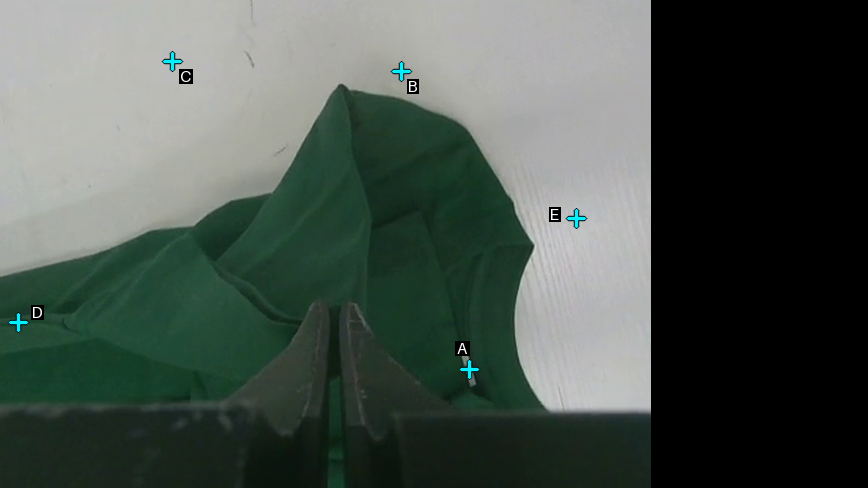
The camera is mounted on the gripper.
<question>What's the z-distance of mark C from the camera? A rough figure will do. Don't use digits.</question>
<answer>thirty-nine centimetres</answer>
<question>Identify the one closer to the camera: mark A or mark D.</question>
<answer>mark A</answer>
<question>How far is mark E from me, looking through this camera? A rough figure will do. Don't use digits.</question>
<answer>thirty-one centimetres</answer>
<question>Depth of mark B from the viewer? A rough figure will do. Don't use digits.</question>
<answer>thirty-four centimetres</answer>
